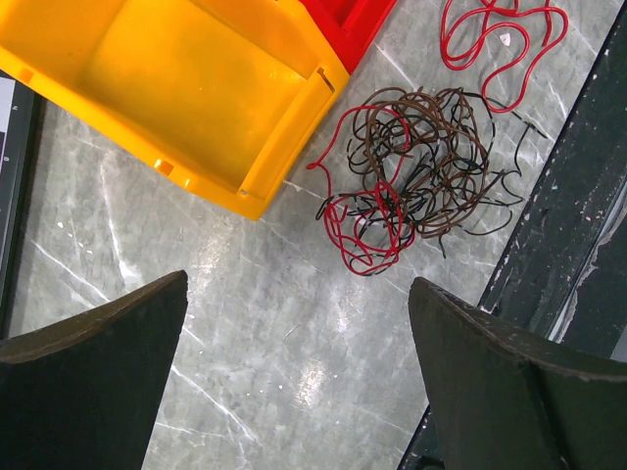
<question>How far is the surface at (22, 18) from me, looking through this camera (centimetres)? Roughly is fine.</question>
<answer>From where the picture was taken, the surface at (22, 18) is about 21 centimetres away.</answer>
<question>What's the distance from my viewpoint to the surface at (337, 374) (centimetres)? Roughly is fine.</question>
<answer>The z-distance from the camera to the surface at (337, 374) is 31 centimetres.</answer>
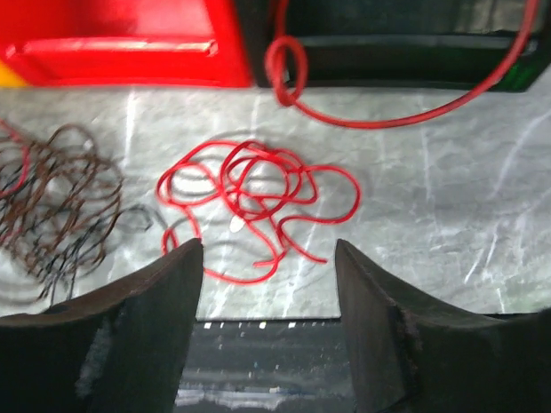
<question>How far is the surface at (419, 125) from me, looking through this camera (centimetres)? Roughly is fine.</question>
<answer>From where the picture was taken, the surface at (419, 125) is about 19 centimetres away.</answer>
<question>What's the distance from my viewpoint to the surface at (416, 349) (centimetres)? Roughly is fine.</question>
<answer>The z-distance from the camera to the surface at (416, 349) is 6 centimetres.</answer>
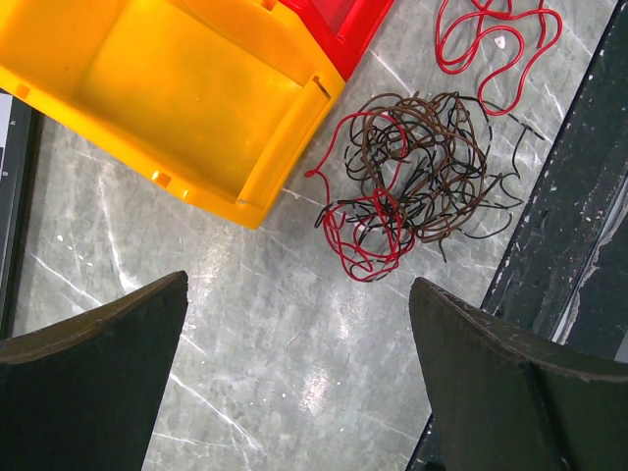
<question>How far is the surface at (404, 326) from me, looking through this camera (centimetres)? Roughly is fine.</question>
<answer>From where the picture was taken, the surface at (404, 326) is about 31 centimetres away.</answer>
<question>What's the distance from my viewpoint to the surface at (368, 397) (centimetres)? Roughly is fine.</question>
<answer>The z-distance from the camera to the surface at (368, 397) is 31 centimetres.</answer>
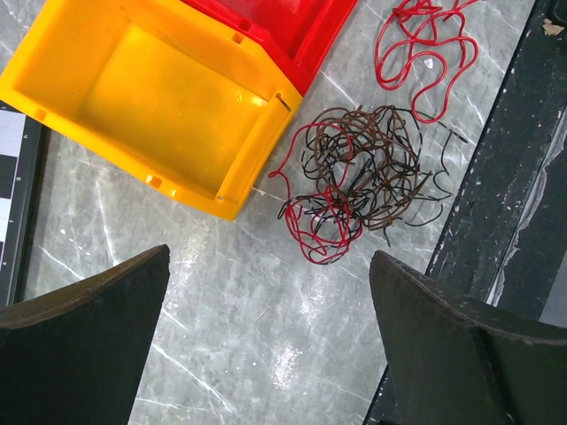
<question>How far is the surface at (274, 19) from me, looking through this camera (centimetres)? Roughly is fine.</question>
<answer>From where the picture was taken, the surface at (274, 19) is about 31 centimetres away.</answer>
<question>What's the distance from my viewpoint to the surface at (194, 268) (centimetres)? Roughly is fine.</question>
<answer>The z-distance from the camera to the surface at (194, 268) is 31 centimetres.</answer>
